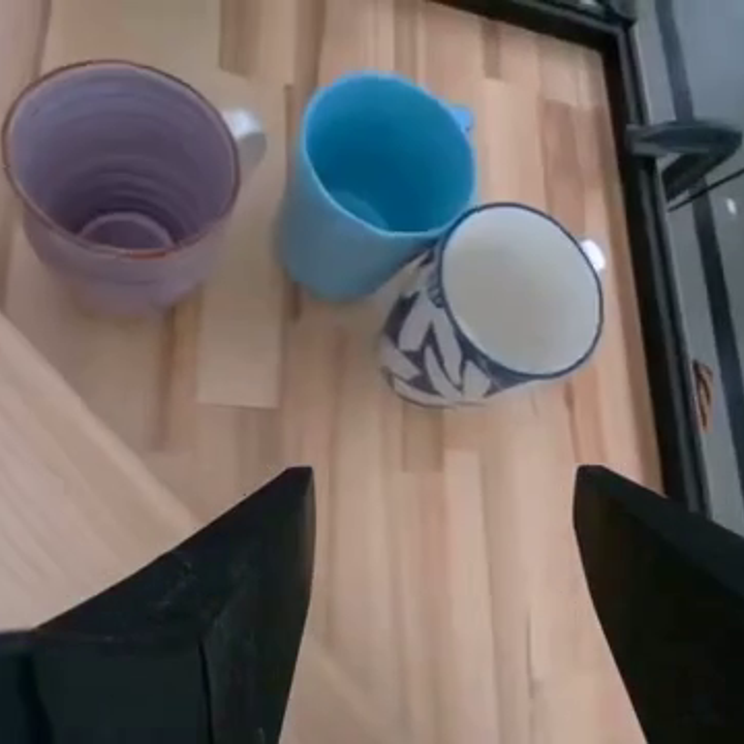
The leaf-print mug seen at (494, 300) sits 0.20 m from the gripper's fingertips.
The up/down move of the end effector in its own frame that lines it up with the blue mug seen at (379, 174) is 0.03 m up.
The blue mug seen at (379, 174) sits 0.29 m from the gripper's fingertips.
